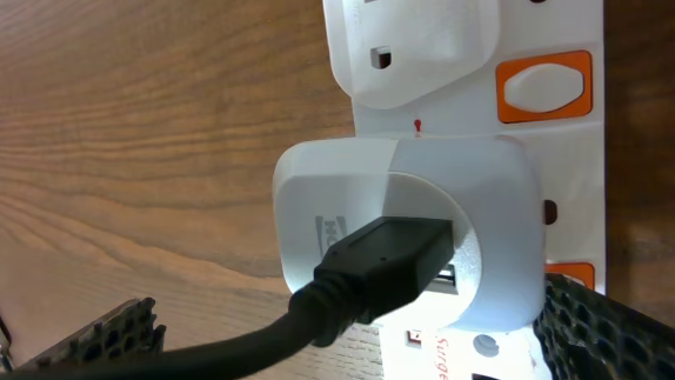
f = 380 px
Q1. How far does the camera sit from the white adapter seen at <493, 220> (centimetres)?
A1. Around 7.5 centimeters

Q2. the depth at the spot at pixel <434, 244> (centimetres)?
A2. Around 6.7 centimeters

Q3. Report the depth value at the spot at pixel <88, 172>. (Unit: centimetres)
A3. Around 25.9 centimeters

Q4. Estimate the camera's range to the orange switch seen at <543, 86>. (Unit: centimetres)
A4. Around 9.3 centimeters

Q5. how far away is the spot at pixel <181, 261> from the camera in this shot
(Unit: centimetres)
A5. Around 22.7 centimeters

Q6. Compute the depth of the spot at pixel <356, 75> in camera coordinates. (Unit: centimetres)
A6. Around 11.2 centimeters

